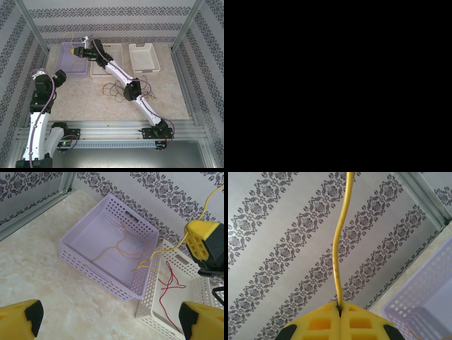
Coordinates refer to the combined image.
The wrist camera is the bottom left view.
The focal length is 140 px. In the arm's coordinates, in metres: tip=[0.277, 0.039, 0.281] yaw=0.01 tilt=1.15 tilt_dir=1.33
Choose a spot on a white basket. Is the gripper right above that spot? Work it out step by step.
White basket: at (150, 312)
Going straight down, the gripper lands at: (47, 339)
Offset right in the image ≈ 0.218 m
Offset up in the image ≈ 0.065 m
Image right, in the arm's axes = (cos(yaw), sin(yaw)) = (cos(0.01), sin(0.01)) = (1.000, 0.010)
Image up, in the arm's axes = (-sin(yaw), cos(yaw)) = (-0.010, 1.000)
Move = offset right × image right + offset up × image up = 0.218 × (1.000, 0.010) + 0.065 × (-0.010, 1.000) = (0.217, 0.067) m
Target = tip + move = (0.277, 0.039) + (0.217, 0.067) = (0.494, 0.106) m
Length of the move = √(0.217² + 0.067²) = 0.227 m
Lined up (within 0.02 m)? 0.227 ≥ 0.02, so no
